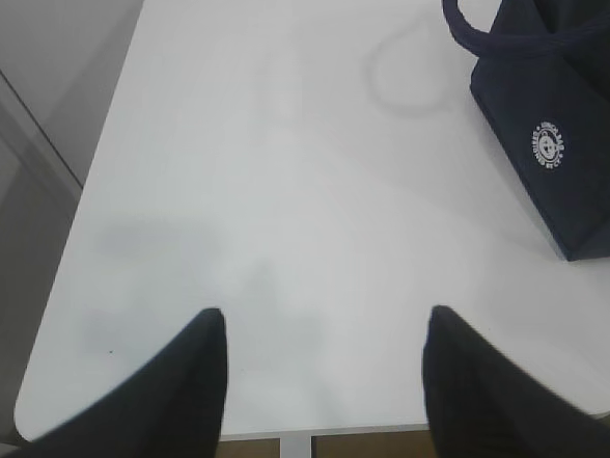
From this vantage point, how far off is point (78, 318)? 0.398m, roughly.
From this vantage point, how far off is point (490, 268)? 0.390m, roughly.
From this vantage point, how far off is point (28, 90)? 0.763m, roughly.
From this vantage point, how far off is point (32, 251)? 0.837m, roughly.
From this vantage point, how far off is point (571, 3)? 0.305m, roughly.
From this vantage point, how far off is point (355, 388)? 0.348m, roughly.
